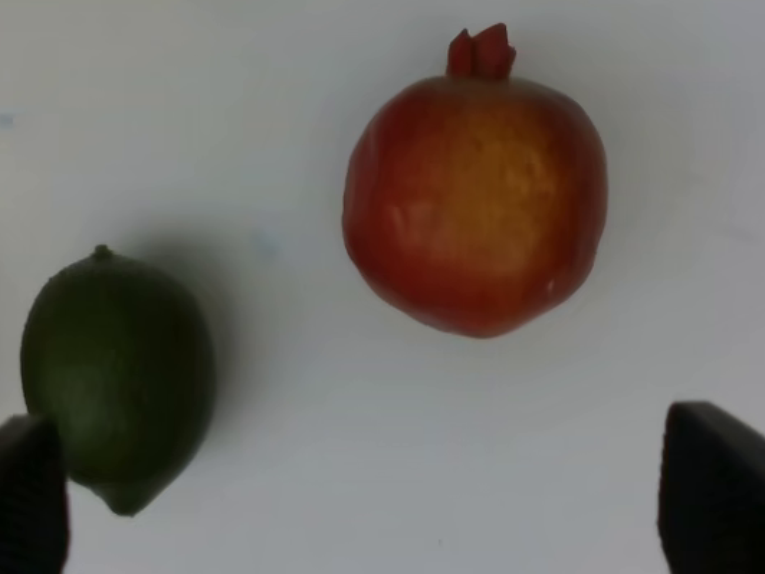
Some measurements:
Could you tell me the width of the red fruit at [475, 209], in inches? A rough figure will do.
3 in
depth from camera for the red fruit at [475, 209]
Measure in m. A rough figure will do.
0.23 m
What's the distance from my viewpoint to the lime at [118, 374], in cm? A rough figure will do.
26 cm
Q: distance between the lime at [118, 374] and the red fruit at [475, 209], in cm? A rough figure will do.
12 cm
